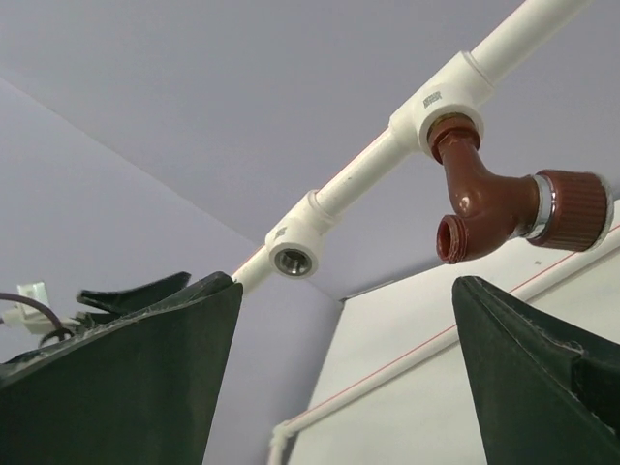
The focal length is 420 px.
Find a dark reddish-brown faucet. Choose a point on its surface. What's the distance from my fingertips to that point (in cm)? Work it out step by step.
Where the fingertips would meet: pixel (345, 282), depth ≈ 14.9 cm
Dark reddish-brown faucet: pixel (547, 207), depth ≈ 18.1 cm
Forward = object depth - fingertip depth = 18.1 - 14.9 = 3.2 cm
Right of the fingertips ≈ 8.8 cm
Down from the fingertips ≈ -2.8 cm
Total distance = sqrt(forward^2 + right^2 + down^2) = sqrt(3.2^2 + 8.8^2 + (-2.8)^2) = 9.8 cm
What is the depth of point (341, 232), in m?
0.881
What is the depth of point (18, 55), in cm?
74.6
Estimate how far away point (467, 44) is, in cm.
51.1
